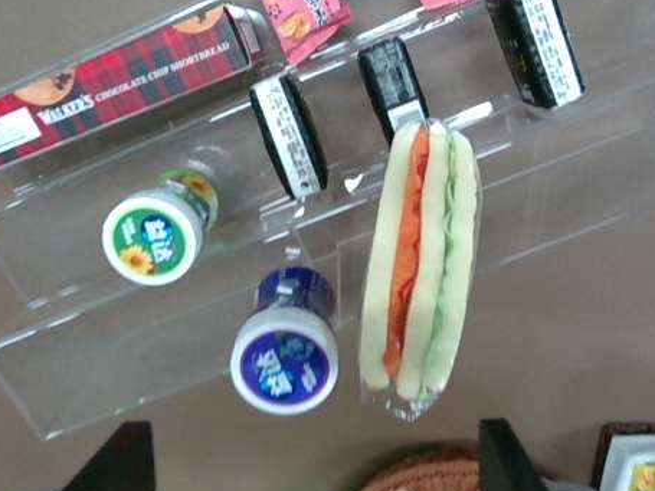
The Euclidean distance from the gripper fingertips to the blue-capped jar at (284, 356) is 129 mm.
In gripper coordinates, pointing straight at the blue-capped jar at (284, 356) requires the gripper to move down.
